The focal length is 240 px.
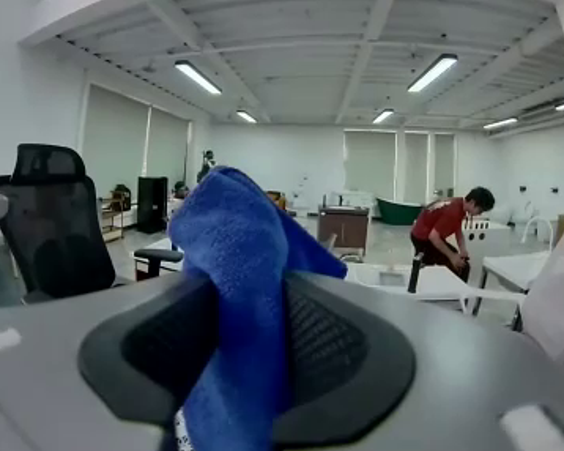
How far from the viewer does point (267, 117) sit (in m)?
4.496

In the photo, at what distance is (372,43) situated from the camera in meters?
1.864

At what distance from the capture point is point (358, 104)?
14.169ft

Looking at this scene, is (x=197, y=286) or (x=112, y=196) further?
(x=112, y=196)

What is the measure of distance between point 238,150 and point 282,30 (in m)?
3.070

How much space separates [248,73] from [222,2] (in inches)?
69.59

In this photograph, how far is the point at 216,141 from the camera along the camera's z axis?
15.929 ft

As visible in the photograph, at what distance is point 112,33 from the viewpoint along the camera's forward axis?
1762mm

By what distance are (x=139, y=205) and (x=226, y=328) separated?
463.8 cm

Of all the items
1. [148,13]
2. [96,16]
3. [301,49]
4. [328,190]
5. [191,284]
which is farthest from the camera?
[328,190]

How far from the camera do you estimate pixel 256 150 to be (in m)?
4.839

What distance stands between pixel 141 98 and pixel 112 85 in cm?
70.9

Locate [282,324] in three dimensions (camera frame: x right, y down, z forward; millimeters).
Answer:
(1, 41, 102)

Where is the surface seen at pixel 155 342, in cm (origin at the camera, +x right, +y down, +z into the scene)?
(-3.8, 3.9, 7.0)

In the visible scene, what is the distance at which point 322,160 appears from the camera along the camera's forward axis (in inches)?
187.56

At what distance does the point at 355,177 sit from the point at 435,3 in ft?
12.074

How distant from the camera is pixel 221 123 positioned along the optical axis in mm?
4764

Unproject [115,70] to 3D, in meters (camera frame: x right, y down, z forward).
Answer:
(-2.714, -2.377, 2.721)

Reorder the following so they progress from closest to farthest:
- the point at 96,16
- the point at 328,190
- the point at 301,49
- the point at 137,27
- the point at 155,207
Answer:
the point at 96,16 < the point at 137,27 < the point at 301,49 < the point at 155,207 < the point at 328,190

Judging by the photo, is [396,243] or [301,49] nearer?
[301,49]

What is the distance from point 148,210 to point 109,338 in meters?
4.558

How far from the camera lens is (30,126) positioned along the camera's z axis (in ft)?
5.934

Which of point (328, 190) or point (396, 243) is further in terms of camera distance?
point (328, 190)
